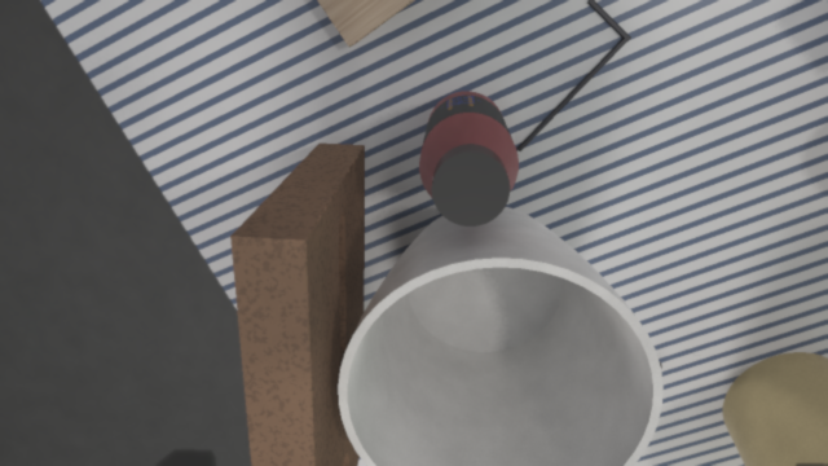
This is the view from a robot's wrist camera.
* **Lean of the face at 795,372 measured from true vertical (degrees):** 5
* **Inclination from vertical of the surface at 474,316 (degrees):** 90
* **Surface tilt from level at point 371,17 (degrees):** 1
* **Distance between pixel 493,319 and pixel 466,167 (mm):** 165
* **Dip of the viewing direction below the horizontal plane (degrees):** 68
